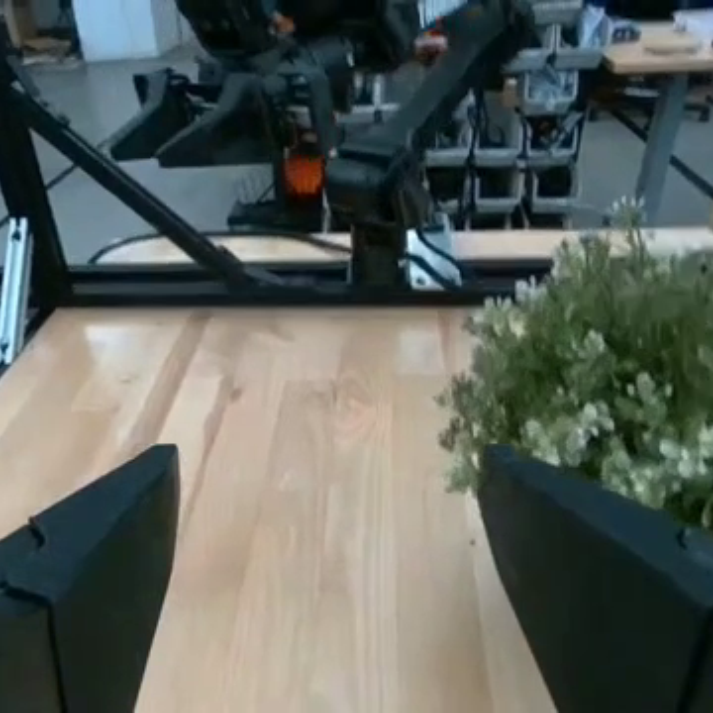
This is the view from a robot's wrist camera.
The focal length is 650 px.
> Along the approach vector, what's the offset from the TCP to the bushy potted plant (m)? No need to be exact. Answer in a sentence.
The bushy potted plant lies ahead of the gripper tips, along the gripper axis, by 0.13 m.
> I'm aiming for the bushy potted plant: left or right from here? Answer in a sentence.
Relative to the end effector, the bushy potted plant falls on the right.
